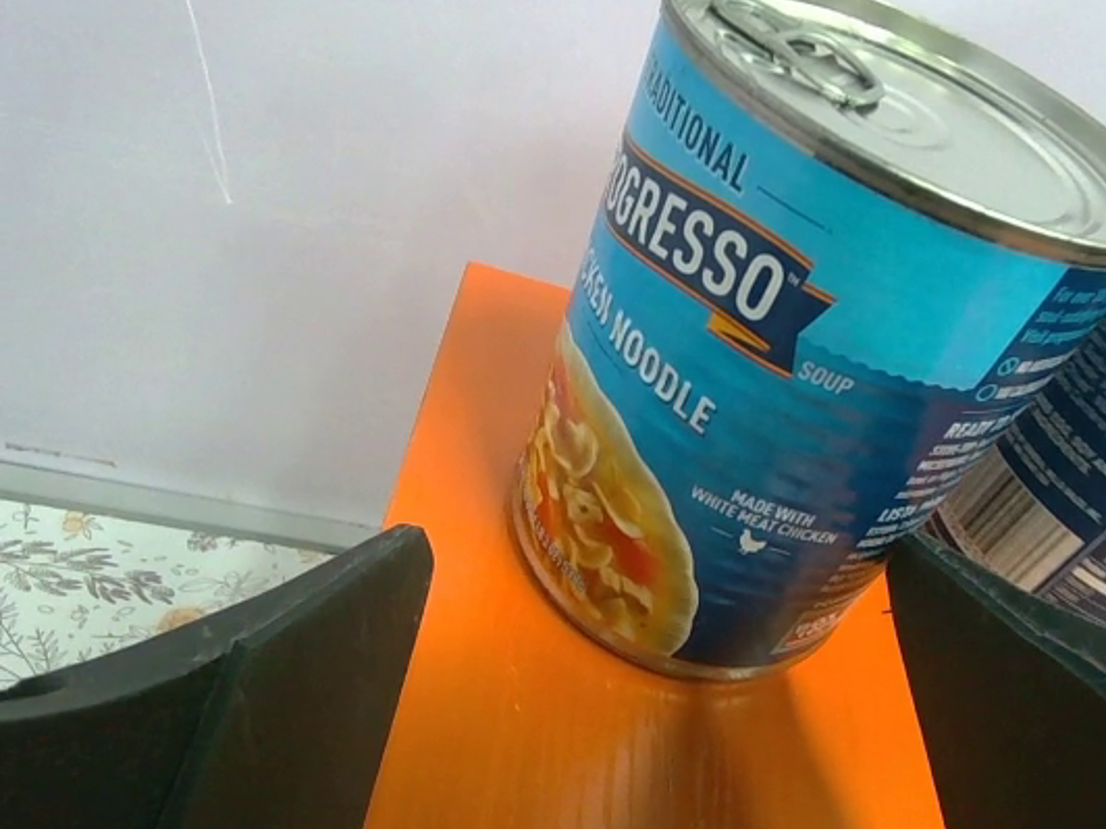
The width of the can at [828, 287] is 7.7cm.
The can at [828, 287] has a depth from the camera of 10.8cm.
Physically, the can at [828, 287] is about 13.3cm in length.
